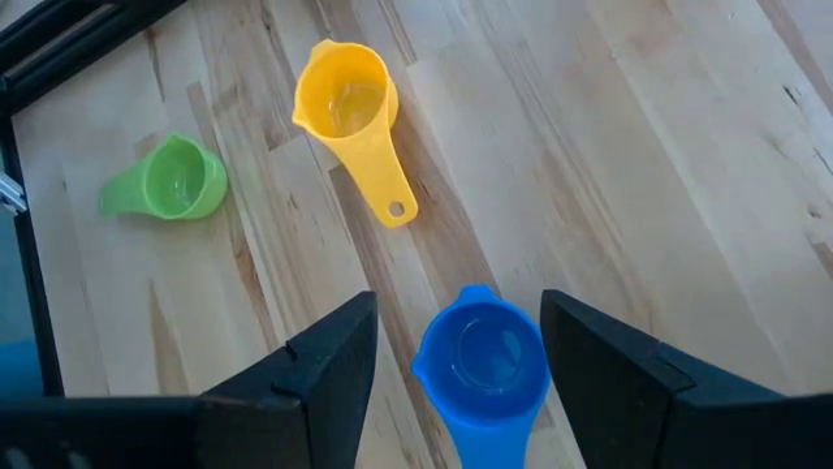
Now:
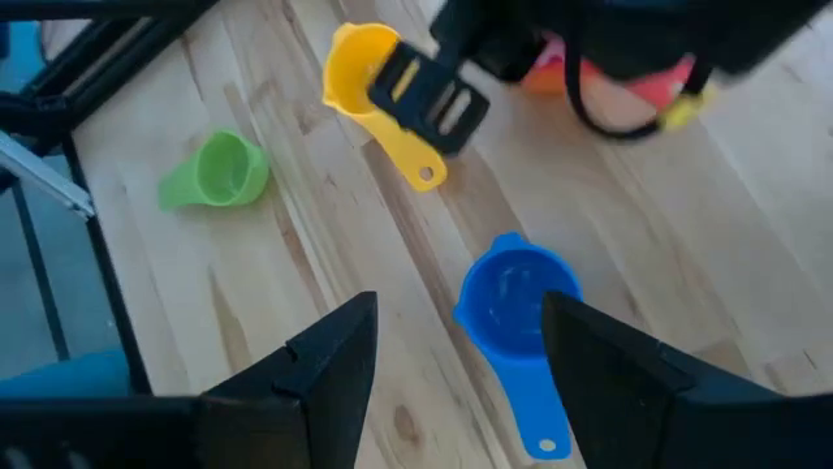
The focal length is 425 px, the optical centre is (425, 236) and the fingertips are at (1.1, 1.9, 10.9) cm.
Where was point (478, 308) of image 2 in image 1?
[439, 360]
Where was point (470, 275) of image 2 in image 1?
[434, 323]
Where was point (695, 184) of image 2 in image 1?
[673, 246]
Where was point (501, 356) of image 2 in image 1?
[458, 418]
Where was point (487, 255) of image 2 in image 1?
[454, 305]
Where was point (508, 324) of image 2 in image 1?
[470, 378]
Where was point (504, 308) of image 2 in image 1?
[466, 363]
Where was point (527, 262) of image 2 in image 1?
[495, 316]
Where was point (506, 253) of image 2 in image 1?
[474, 305]
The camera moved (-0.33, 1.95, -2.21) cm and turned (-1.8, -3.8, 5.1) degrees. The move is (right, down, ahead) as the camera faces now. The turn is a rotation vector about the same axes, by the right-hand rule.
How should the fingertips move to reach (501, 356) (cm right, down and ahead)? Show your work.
Same point in image 1: (458, 418)
Lens distortion: small
Corrected for the turn = (458, 418) rotated by (1.8, 3.8, -5.1) degrees = (501, 399)
Disparity in y = 399 - 356 = 43 px
Pixels from centre = 399 - 236 = 163 px
Depth = (focal length * move down - pixels from centre * move ahead) / disparity = (425 * 1.95 - 163 * (-2.21)) / 43 = (828.75 - (-360.23)) / 43 = 1188.98 / 43 = 27.7 cm
Right of the camera = (x - centre x) * depth / focal length = (501 - 425) * 27.7 / 425 = 5.0 cm
Down from the camera = (y - centre y) * depth / focal length = (356 - 236) * 27.7 / 425 = 7.8 cm
Offset = (right, down, depth) - fingertips = (5.0, 7.8, 27.7) - (1.1, 1.9, 10.9) = (3.9, 5.9, 16.8) cm
Between the fingers? no
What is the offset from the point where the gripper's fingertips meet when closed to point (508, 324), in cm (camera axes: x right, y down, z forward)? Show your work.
Same point in image 1: (470, 378)
Lens distortion: small
Corrected for the turn = (470, 378) rotated by (1.8, 3.8, -5.1) degrees = (510, 359)
Disparity in y = 359 - 324 = 35 px
Pixels from centre = 359 - 236 = 123 px
Depth = (focal length * move down - pixels from centre * move ahead) / disparity = (425 * 1.95 - 123 * (-2.21)) / 35 = (828.75 - (-271.83)) / 35 = 1100.58 / 35 = 31.4 cm
Right of the camera = (x - centre x) * depth / focal length = (508 - 425) * 31.4 / 425 = 6.1 cm
Down from the camera = (y - centre y) * depth / focal length = (324 - 236) * 31.4 / 425 = 6.5 cm
Offset = (right, down, depth) - fingertips = (6.1, 6.5, 31.4) - (1.1, 1.9, 10.9) = (5.0, 4.6, 20.5) cm
Between the fingers? no
